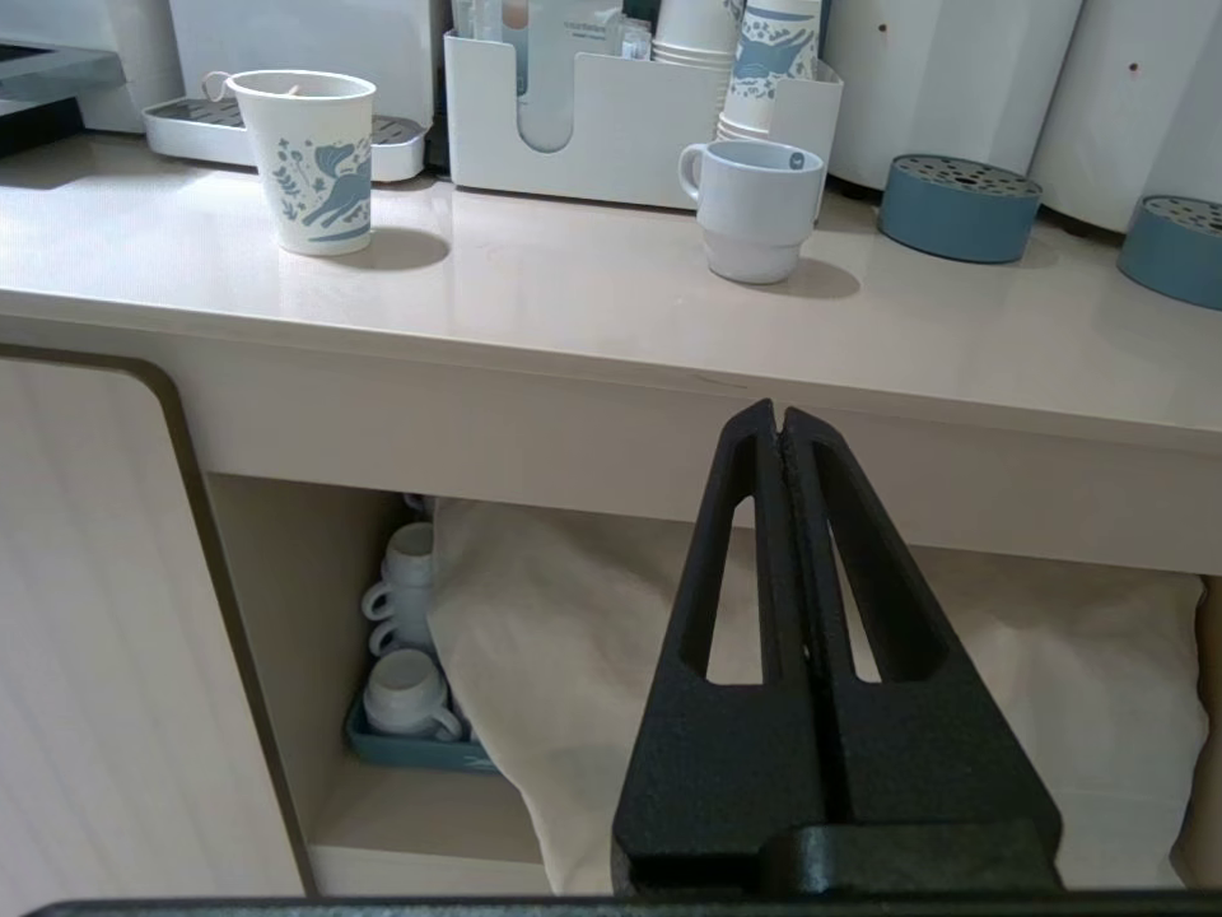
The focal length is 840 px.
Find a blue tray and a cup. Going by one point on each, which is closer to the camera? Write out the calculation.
Blue tray: at (386, 749), depth ≈ 75.1 cm
Cup: at (760, 182), depth ≈ 48.9 cm
Depths: 48.9 < 75.1
Closer: cup
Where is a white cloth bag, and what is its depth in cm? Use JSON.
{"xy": [556, 581], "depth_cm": 72.4}
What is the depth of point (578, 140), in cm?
59.8
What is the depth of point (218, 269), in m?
0.457
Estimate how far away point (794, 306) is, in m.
0.514
